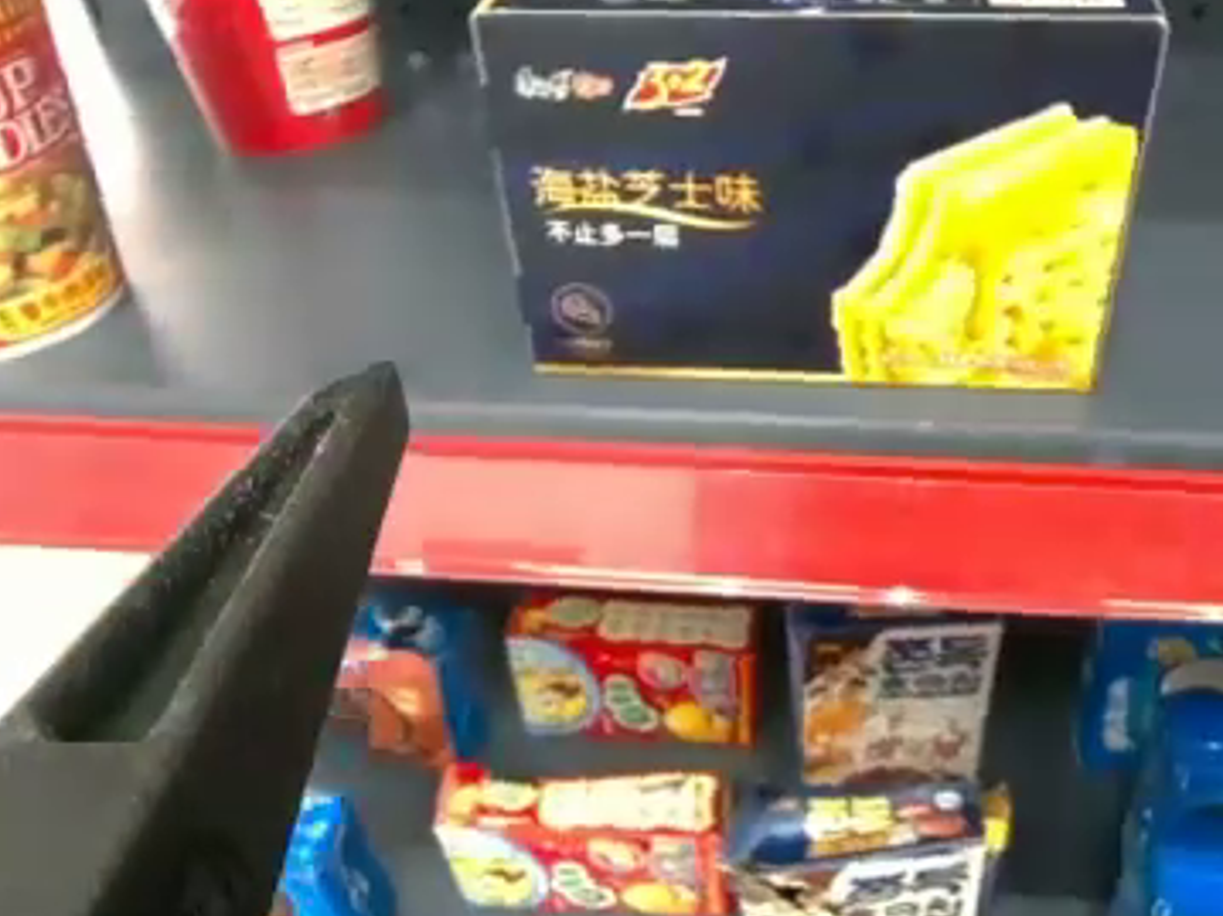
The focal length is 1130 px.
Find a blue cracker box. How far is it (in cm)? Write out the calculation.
Pixel: (822, 151)
Opposite edges: (500, 174), (1133, 182)
Apparent size = sqrt((1133 - 500)**2 + (182 - 174)**2) = 633 px
Actual size ~ 15.6 cm
Depth = focal length * actual size / apparent size = 1130 * 15.6 / 633 = 27.8 cm
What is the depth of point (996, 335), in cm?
30.0
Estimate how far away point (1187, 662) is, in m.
0.629
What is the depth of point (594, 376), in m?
0.325
